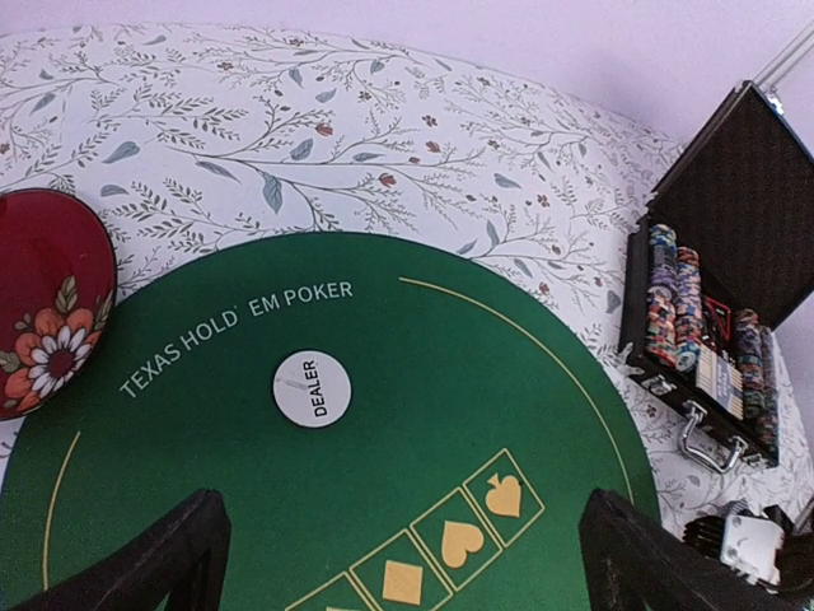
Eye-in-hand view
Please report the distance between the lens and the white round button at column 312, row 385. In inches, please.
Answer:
Approximately 9.9 inches.
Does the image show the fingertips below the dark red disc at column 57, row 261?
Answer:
Yes.
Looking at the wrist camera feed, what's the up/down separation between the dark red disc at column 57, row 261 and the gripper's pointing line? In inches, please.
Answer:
0.6 inches up.
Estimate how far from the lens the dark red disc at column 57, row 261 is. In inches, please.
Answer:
Approximately 8.5 inches.
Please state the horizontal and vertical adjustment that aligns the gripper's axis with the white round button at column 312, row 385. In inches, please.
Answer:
2.2 inches left, then 2.6 inches down.
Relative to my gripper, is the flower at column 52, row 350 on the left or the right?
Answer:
Left.
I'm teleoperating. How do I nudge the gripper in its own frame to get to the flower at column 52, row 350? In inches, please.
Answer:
8.1 inches left, then 0.9 inches down, then 4.0 inches forward.
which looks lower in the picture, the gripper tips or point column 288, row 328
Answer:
The gripper tips.
